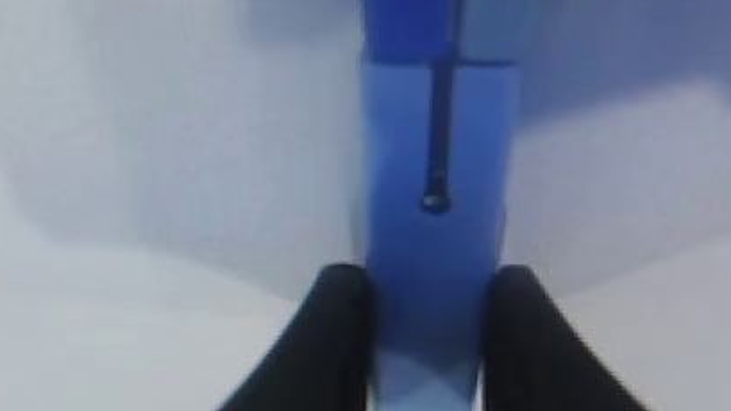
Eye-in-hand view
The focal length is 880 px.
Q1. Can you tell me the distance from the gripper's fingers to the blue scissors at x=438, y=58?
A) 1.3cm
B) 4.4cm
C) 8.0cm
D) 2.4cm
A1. B

